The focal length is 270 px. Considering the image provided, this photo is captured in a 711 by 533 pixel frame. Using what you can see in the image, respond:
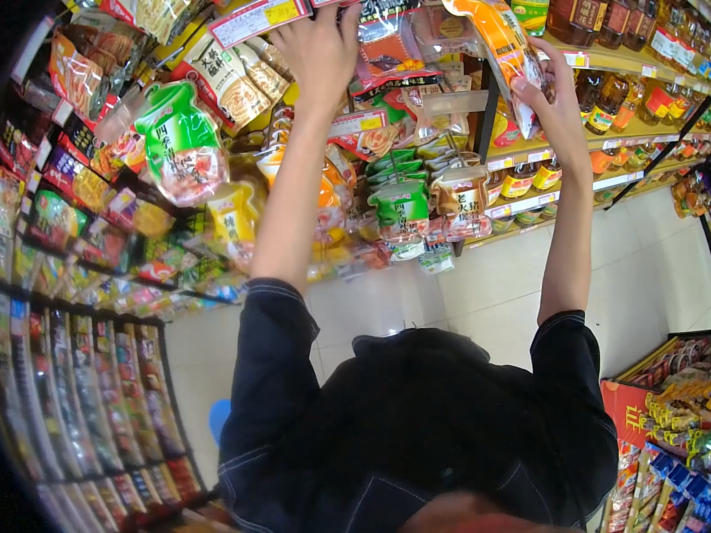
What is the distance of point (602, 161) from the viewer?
74.3 centimetres

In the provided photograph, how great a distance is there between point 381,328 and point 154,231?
125.7cm

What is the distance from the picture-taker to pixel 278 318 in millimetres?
293

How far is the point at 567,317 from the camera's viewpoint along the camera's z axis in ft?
0.982

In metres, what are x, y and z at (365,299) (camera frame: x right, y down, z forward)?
(0.056, 0.196, 1.619)

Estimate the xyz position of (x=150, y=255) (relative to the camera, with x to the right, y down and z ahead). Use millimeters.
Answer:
(-881, -42, 924)

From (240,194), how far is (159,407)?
1.994m

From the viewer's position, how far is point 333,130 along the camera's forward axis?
1.227 ft

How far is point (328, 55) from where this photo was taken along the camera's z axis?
23.7 cm

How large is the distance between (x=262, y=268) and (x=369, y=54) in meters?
0.305

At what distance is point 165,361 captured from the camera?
72.86 inches

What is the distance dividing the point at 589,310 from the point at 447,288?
4.245 feet

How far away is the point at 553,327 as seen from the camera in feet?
1.019

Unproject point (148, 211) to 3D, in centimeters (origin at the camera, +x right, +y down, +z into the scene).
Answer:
(-70.3, -17.6, 71.0)

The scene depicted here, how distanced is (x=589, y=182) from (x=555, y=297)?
7.14 inches

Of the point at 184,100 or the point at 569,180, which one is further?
the point at 184,100

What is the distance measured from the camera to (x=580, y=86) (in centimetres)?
42.4

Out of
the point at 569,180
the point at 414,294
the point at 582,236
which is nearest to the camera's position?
the point at 569,180

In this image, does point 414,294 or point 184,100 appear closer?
point 184,100

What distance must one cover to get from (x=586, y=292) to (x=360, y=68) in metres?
0.459

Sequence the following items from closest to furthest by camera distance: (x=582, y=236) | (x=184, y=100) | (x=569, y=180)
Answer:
(x=569, y=180) < (x=582, y=236) < (x=184, y=100)

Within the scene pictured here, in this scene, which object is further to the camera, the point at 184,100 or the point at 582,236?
the point at 184,100

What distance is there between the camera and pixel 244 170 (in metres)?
0.491
